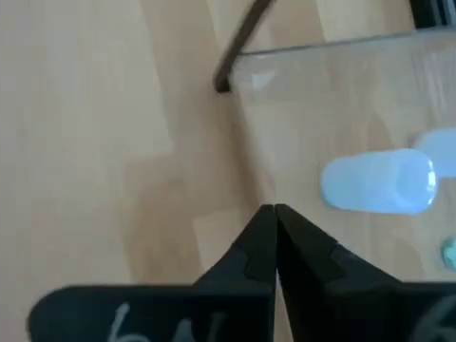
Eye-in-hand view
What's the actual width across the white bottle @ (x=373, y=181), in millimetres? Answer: 31 mm
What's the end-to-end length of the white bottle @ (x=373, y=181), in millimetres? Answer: 65 mm
